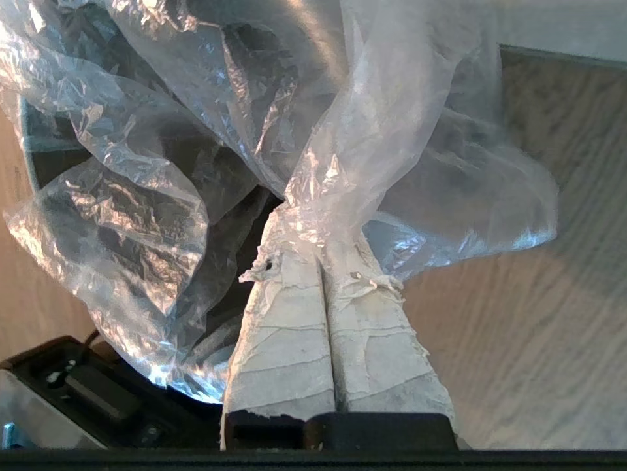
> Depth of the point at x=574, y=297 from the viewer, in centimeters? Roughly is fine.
41
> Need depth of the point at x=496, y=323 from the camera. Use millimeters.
454
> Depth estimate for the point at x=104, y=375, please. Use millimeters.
465
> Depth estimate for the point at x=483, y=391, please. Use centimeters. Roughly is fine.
48
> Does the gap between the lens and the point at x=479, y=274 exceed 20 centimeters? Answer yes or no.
yes
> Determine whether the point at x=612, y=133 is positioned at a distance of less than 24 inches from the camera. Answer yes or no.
yes
